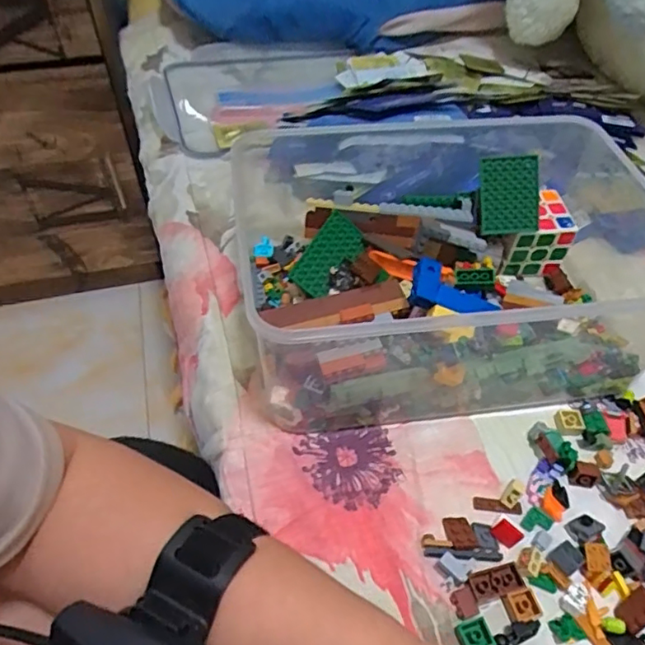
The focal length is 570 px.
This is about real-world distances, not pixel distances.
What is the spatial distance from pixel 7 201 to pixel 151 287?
1.025 ft

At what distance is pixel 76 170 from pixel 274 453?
764 mm

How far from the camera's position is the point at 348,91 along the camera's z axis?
0.71 m

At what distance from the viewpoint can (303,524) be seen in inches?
14.17

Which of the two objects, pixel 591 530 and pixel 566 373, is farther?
pixel 566 373

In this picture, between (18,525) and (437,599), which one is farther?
(437,599)

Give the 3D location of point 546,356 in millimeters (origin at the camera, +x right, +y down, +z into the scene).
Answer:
(172, 26, 434)

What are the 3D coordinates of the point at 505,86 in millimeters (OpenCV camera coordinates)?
(244, -314, 757)

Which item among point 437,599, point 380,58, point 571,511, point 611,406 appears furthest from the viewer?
point 380,58

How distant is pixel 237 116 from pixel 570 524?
1.928ft

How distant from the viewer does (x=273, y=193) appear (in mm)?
595

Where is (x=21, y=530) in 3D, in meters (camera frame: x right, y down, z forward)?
(-0.143, 0.099, 0.276)

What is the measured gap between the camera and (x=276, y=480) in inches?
15.02

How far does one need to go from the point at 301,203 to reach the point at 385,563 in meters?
0.37

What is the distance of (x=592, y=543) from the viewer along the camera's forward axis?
352 mm

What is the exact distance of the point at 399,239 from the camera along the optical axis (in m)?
0.51

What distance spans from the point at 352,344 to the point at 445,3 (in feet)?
2.12

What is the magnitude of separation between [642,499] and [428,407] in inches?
6.04

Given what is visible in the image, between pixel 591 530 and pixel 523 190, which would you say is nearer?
pixel 591 530

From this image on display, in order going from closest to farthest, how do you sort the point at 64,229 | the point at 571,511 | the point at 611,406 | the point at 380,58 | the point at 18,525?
the point at 18,525 < the point at 571,511 < the point at 611,406 < the point at 380,58 < the point at 64,229

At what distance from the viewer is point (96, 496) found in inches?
11.32

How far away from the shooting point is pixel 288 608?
0.25m

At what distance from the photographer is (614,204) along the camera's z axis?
0.53 meters
